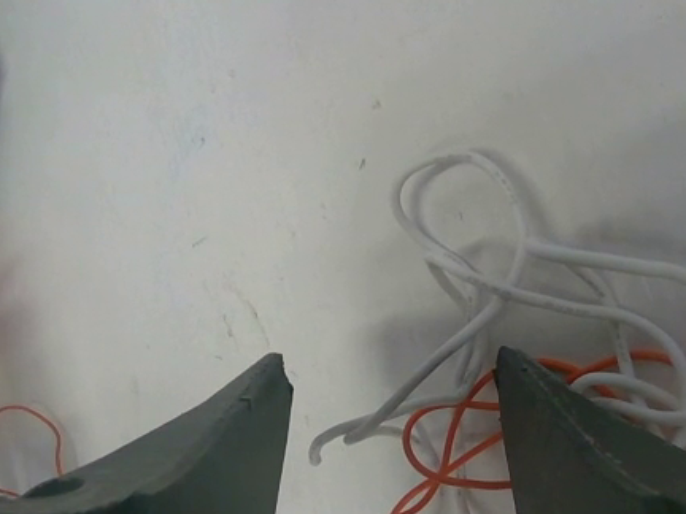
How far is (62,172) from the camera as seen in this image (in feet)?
1.021

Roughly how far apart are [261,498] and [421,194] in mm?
88

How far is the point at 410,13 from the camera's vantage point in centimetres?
16.5

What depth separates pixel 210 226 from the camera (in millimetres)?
232

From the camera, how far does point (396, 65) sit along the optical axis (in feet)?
0.555

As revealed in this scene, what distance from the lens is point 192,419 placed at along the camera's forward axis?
0.337 ft

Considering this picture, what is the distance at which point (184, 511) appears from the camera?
77 millimetres

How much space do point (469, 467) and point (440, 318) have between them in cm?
4.0

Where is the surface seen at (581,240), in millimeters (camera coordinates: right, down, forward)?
(54, -4, 136)

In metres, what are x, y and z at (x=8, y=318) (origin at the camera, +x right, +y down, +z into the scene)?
(-0.193, 0.036, 0.374)

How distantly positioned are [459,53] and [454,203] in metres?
0.037

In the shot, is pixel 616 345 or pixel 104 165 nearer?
pixel 616 345

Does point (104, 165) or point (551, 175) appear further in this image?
point (104, 165)

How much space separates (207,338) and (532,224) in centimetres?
14.0

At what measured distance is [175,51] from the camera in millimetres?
240

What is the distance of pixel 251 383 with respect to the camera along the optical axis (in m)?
0.123

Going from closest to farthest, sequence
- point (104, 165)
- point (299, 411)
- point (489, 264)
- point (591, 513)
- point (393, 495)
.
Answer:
1. point (591, 513)
2. point (489, 264)
3. point (393, 495)
4. point (299, 411)
5. point (104, 165)

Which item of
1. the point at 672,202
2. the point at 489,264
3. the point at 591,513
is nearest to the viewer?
the point at 591,513

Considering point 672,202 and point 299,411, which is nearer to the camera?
point 672,202

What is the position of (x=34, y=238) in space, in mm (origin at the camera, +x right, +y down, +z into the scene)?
(-161, -9, 339)

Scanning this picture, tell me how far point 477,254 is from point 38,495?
11.1 cm

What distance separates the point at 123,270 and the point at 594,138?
212 millimetres

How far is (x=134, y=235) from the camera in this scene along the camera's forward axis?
0.270 m
